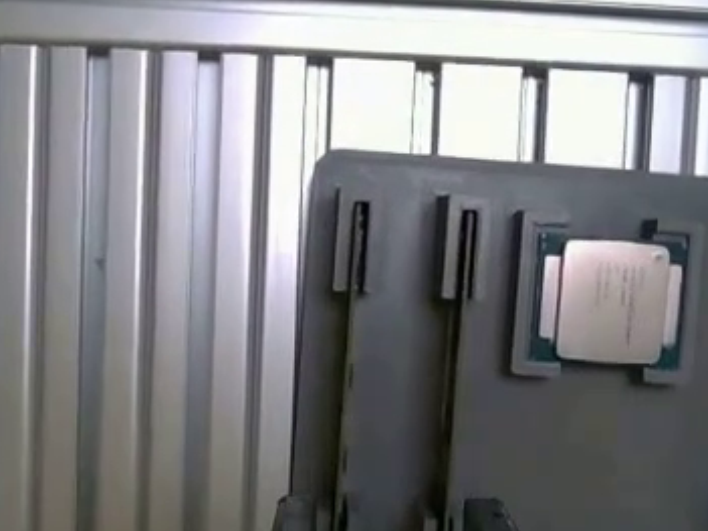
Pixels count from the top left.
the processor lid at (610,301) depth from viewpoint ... 27.8 centimeters
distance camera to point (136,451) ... 28.9 centimeters
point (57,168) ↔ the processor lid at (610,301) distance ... 20.3 centimeters
